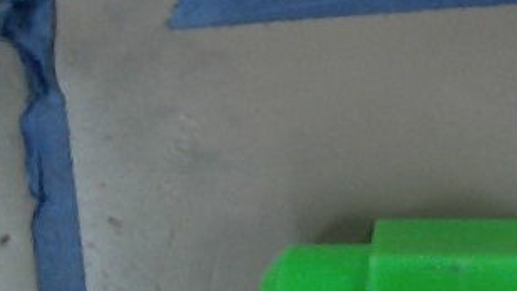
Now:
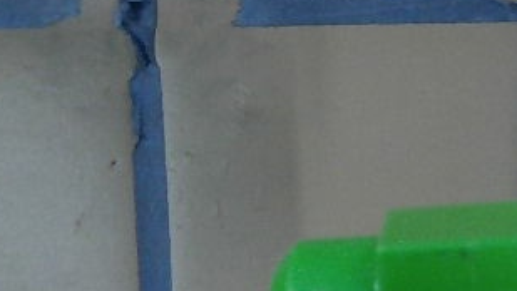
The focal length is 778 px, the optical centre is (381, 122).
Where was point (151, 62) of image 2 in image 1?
[51, 89]
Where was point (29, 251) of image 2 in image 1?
out of view
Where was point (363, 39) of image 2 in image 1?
[362, 37]
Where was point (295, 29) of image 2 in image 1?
[260, 28]
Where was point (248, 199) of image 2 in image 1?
[204, 284]
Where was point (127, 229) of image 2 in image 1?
out of view
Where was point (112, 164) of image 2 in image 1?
[3, 242]
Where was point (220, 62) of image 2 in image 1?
[151, 83]
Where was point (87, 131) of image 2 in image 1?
out of view
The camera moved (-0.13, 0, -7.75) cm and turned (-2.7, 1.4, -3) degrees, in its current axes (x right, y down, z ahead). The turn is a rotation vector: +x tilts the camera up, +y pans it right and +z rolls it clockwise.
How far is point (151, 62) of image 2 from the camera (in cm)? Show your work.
Same point in image 1: (51, 89)
Lens distortion: small
Without the rotation = (51, 89) rotated by (2.7, -1.4, 3) degrees = (30, 34)
Disparity in x = 30 - 151 = -121 px
Pixels from centre = 30 - 381 = -351 px
Depth = (focal length * move right - pixels from centre * move ahead) / disparity = (778 * (-0.13) - (-351) * (-7.75)) / (-121) = (-101.14 - 2720.25) / (-121) = -2821.39 / (-121) = 23.3 cm
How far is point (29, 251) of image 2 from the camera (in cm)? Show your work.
Same point in image 1: out of view, so can't triangulate
Depth by eye: about 24.0 cm
